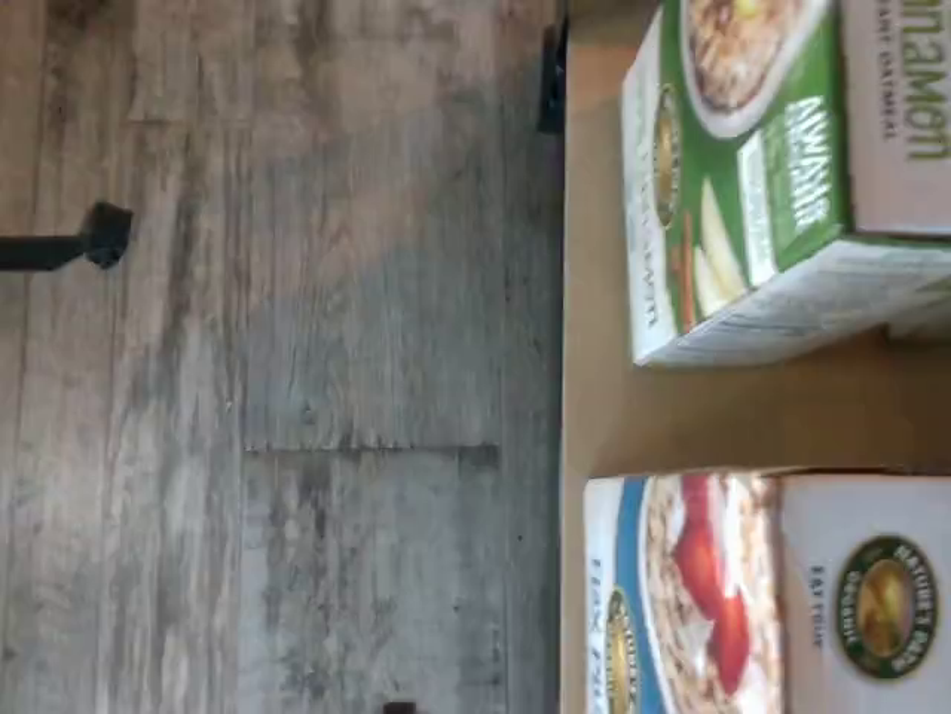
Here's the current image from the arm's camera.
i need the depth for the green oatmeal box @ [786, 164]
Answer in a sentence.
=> The depth of the green oatmeal box @ [786, 164] is 0.210 m.
